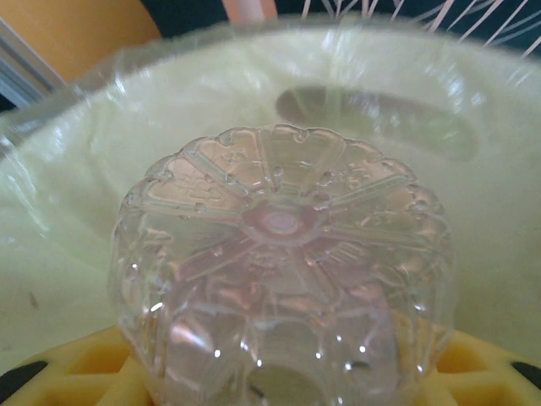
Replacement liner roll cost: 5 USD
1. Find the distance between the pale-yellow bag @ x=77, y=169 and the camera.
about 15.1 cm
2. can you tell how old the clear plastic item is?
No, the photo doesn't show how old it is.
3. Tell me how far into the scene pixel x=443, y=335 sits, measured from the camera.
about 6.8 cm
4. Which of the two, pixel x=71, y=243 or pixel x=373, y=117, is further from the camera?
pixel x=71, y=243
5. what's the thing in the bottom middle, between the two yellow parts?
It's a clear, ridged plastic container, likely a bottle seen from its base end.
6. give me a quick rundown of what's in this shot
A yellow gripper is holding a clear, ridged plastic bottle over what looks like a bin lined with a pale translucent yellow-green bag.
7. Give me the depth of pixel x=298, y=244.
about 7.2 cm
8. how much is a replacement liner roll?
5 USD
